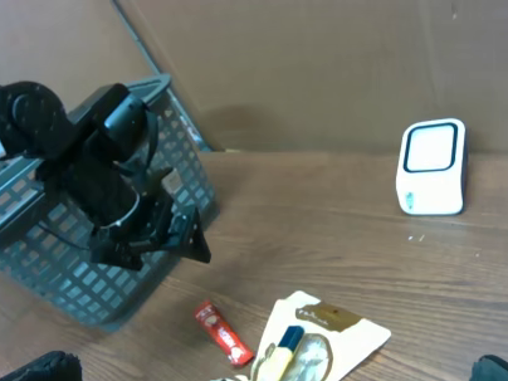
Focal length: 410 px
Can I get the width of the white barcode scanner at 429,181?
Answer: 0.090 m or so.
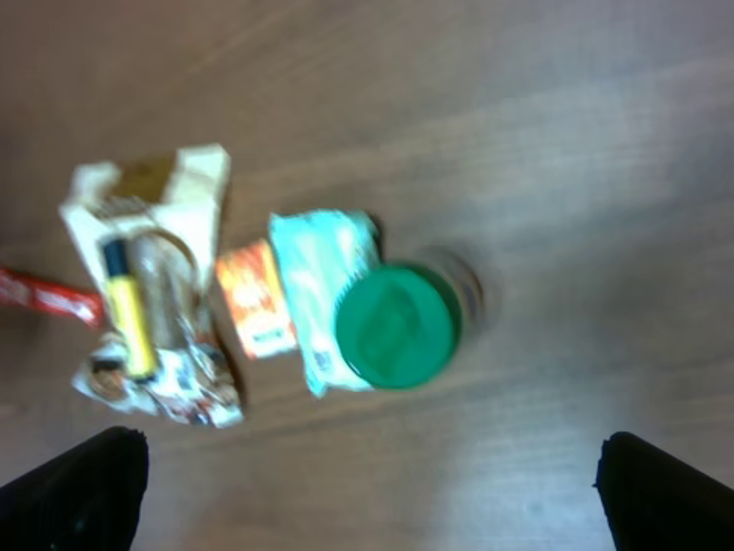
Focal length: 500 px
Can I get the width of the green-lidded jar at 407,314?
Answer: 0.059 m or so.
